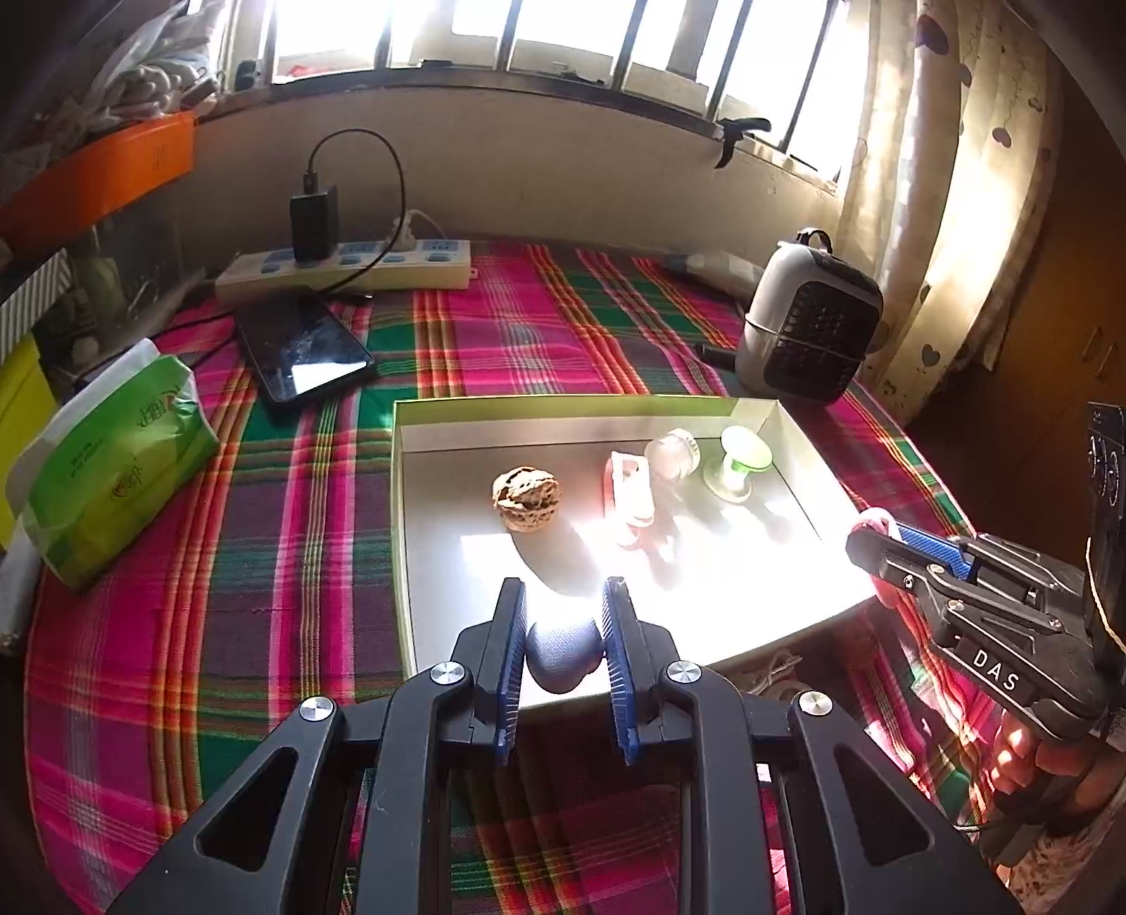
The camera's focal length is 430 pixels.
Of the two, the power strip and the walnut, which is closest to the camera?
the walnut
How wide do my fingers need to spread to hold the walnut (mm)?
about 30 millimeters
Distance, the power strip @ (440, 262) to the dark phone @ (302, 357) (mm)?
about 160 millimeters
